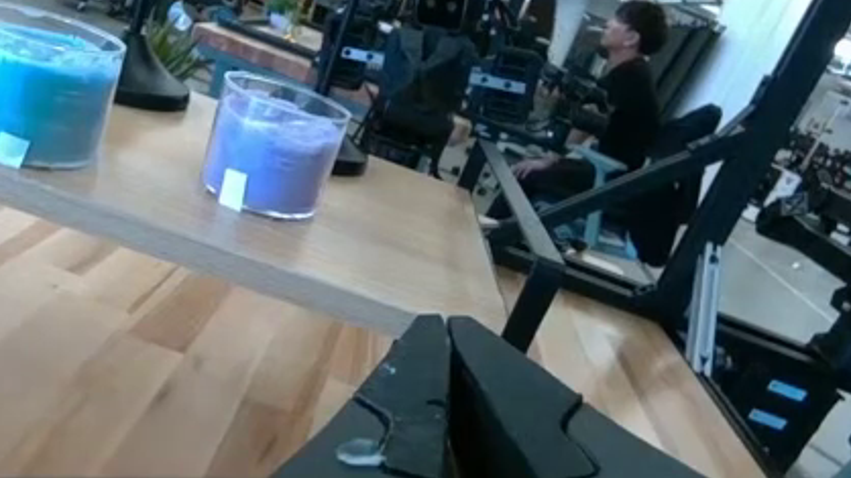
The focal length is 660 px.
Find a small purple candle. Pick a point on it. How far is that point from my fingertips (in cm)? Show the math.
Where the fingertips would meet: at (443, 358), depth ≈ 11.0 cm
Small purple candle: at (281, 127), depth ≈ 25.3 cm
Ahead = object depth - fingertip depth = 25.3 - 11.0 = 14.3 cm
Right of the fingertips ≈ -4.9 cm
Down from the fingertips ≈ -6.4 cm
Straight-line distance = √(ahead² + right² + down²) = √(14.3² + (-4.9)² + (-6.4)²) = 16.4 cm
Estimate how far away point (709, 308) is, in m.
0.687
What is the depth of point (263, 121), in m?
0.252
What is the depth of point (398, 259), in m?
0.278
